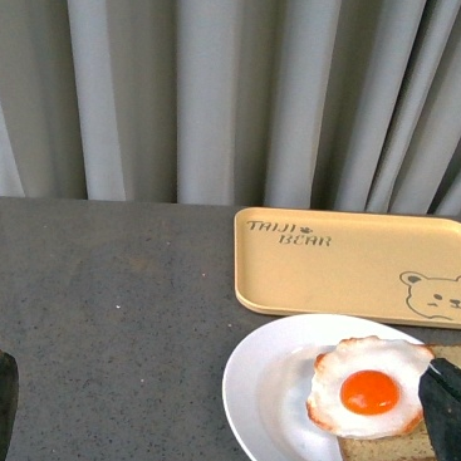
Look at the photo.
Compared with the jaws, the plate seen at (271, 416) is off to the right.
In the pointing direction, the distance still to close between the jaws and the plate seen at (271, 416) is 0.201 m.
